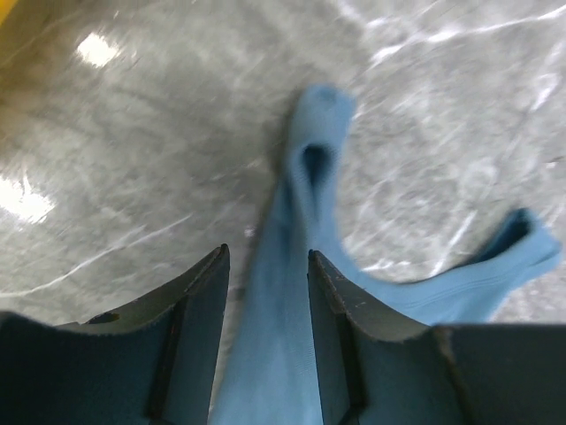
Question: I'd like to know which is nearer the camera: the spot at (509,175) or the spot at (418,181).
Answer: The spot at (418,181).

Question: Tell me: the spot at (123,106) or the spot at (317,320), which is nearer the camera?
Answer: The spot at (317,320).

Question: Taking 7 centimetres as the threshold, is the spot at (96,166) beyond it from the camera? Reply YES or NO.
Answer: YES.

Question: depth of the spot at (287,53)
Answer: 16.5 centimetres.

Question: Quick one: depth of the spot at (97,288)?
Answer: 16.5 centimetres.

